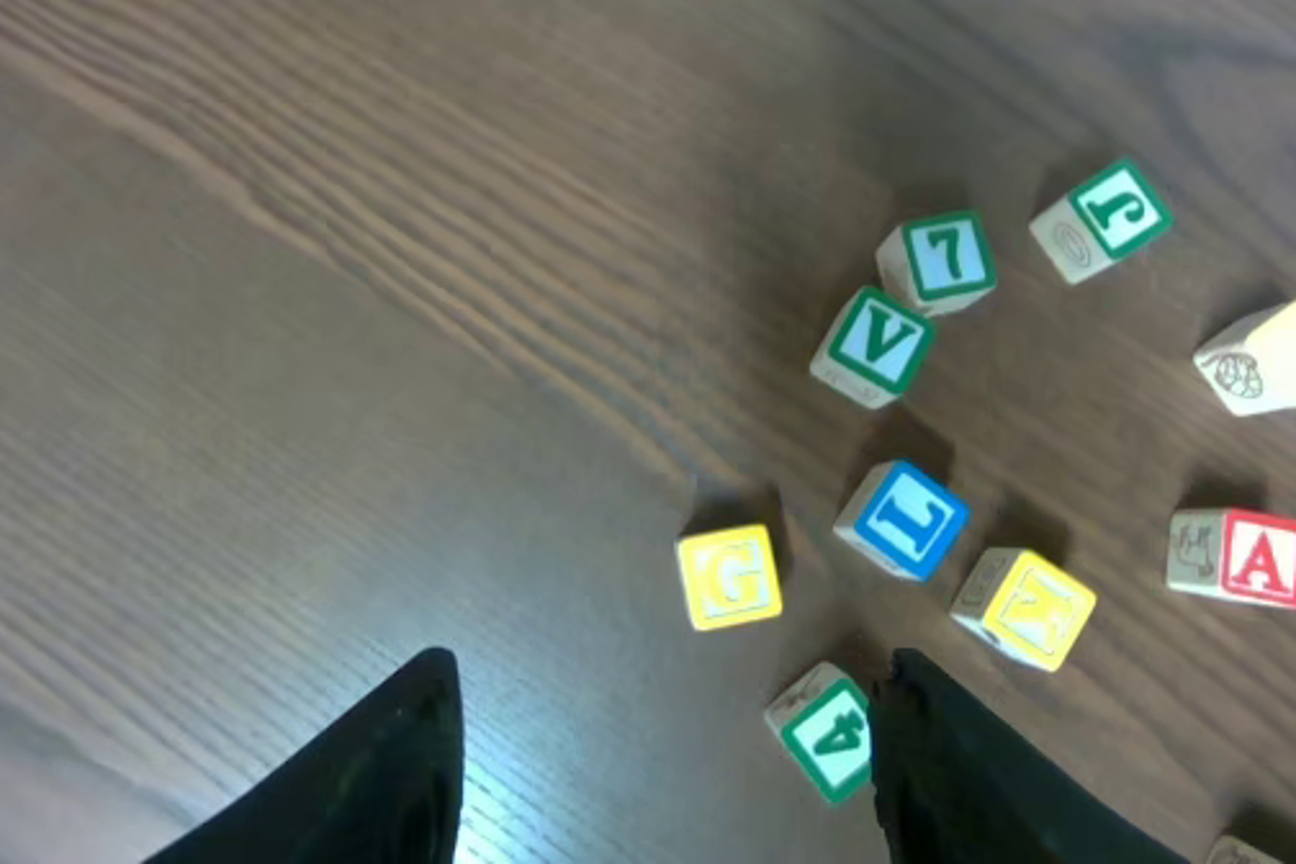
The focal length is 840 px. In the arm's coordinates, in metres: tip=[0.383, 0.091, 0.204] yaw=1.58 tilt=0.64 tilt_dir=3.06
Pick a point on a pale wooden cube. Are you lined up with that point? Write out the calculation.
Pale wooden cube: pixel (1276, 358)
Spot straight below the gripper: (623, 598)
Gap right in the image ≈ 0.231 m
Gap up in the image ≈ 0.085 m
Image right, in the arm's axes = (cos(yaw), sin(yaw)) = (cos(1.58), sin(1.58)) = (-0.009, 1.000)
Image up, in the arm's axes = (-sin(yaw), cos(yaw)) = (-1.000, -0.009)
Move = gap right × image right + gap up × image up = 0.231 × (-0.009, 1.000) + 0.085 × (-1.000, -0.009) = (-0.087, 0.230) m
New position = tip + move = (0.383, 0.091) + (-0.087, 0.230) = (0.296, 0.321) m
Length of the move = √((-0.087)² + 0.230²) = 0.246 m
Lined up (within 0.02 m)? 0.246 ≥ 0.02, so no
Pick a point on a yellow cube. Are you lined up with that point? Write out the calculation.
Yellow cube: pixel (726, 559)
Spot straight below the gripper: (623, 598)
Gap right in the image ≈ 0.034 m
Gap up in the image ≈ 0.015 m
Image right, in the arm's axes = (cos(yaw), sin(yaw)) = (cos(1.58), sin(1.58)) = (-0.009, 1.000)
Image up, in the arm's axes = (-sin(yaw), cos(yaw)) = (-1.000, -0.009)
Move = gap right × image right + gap up × image up = 0.034 × (-0.009, 1.000) + 0.015 × (-1.000, -0.009) = (-0.015, 0.034) m
New position = tip + move = (0.383, 0.091) + (-0.015, 0.034) = (0.368, 0.125) m
Length of the move = √((-0.015)² + 0.034²) = 0.037 m
Lined up (within 0.02 m)? 0.037 ≥ 0.02, so no
